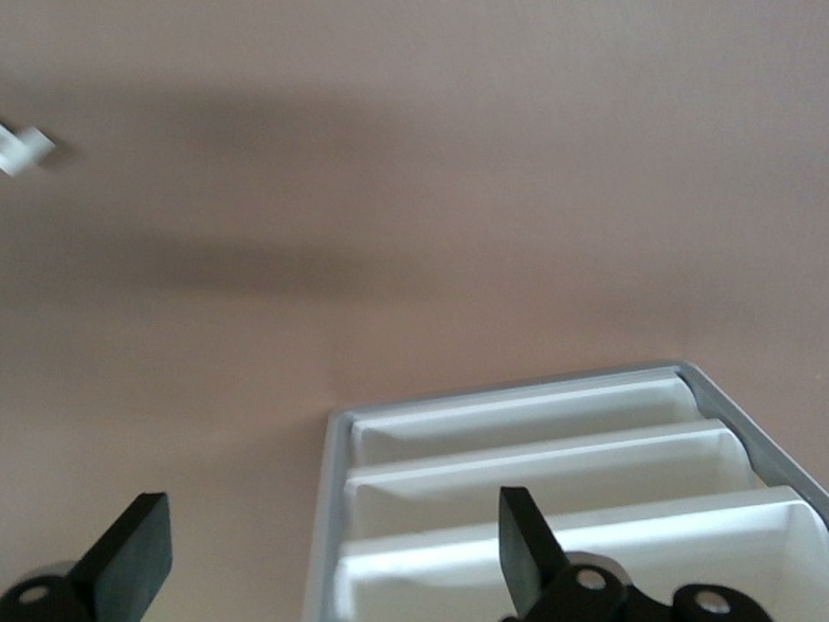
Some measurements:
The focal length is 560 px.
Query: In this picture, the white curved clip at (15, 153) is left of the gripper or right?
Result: Going by the photo, left.
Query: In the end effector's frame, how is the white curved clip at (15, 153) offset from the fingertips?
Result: It's 21.3 cm to the left, 13.1 cm up and 19.3 cm forward.
